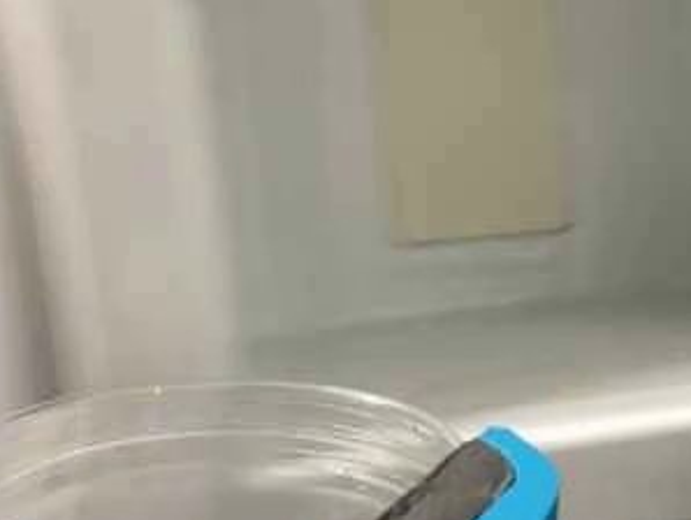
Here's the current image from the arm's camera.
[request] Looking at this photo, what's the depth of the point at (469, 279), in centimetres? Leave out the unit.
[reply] 55.2
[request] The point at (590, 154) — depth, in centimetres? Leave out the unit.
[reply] 54.6
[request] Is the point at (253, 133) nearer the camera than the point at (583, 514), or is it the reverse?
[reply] point at (583, 514)
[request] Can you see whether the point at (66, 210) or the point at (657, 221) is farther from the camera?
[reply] point at (657, 221)
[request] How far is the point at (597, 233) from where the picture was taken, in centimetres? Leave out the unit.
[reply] 55.0
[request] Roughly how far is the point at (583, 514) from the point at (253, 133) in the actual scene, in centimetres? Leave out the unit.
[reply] 30.7
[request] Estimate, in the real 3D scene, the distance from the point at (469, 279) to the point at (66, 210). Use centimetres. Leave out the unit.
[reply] 30.9
